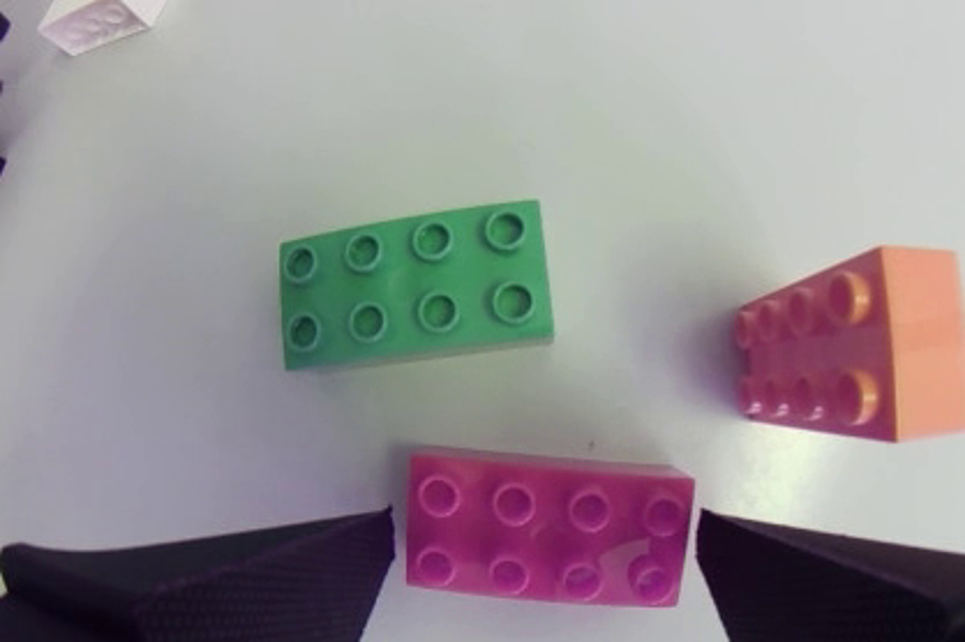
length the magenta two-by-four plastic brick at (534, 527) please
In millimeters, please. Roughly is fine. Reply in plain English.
It's about 61 millimetres long.
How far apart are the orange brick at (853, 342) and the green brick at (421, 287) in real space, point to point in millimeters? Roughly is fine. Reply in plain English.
Approximately 86 millimetres.
